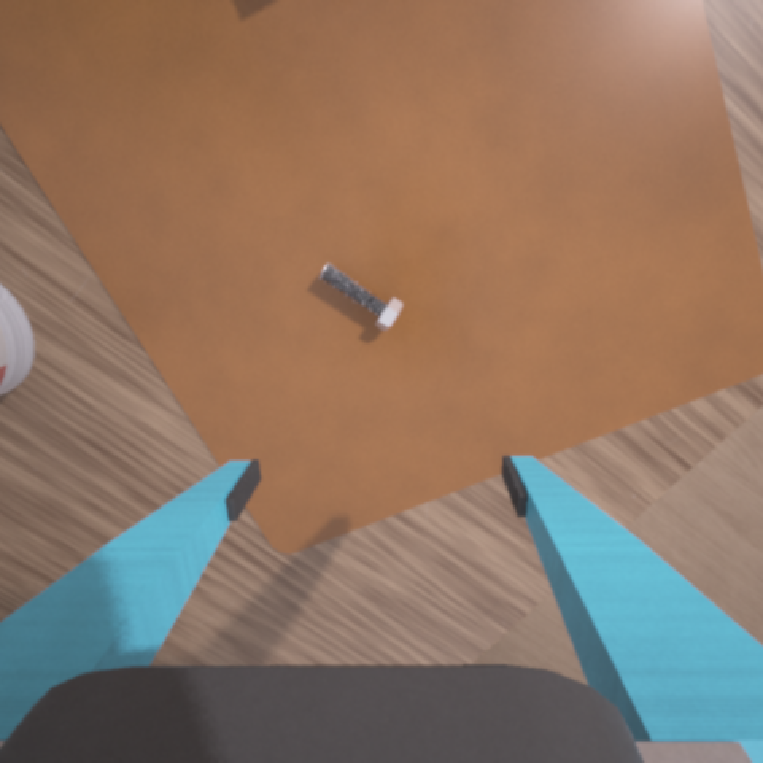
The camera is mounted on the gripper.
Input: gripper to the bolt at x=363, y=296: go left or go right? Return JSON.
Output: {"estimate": "left"}
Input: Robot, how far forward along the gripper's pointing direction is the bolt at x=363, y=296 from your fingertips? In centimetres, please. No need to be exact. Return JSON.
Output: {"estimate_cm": 7}
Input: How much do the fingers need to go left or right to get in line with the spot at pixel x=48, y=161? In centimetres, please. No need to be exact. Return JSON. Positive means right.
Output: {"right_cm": -14}
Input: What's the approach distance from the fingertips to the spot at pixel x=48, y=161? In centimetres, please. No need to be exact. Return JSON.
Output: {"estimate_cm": 8}
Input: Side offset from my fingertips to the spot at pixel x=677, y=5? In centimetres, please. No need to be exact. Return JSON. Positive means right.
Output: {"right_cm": 10}
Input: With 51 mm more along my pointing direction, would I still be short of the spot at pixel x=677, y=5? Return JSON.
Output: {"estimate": true}
